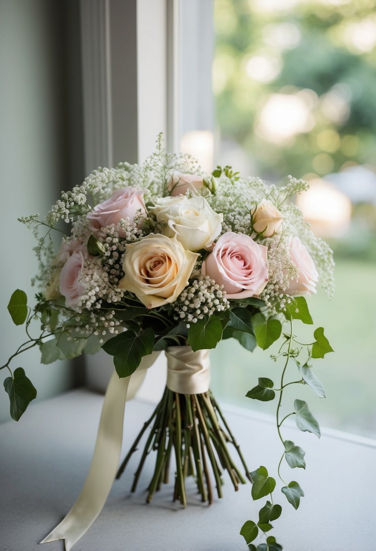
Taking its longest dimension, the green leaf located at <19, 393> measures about 5.0 cm.
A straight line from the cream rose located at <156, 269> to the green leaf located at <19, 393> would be 18.0 cm long.
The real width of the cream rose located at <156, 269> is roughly 6.1 cm.
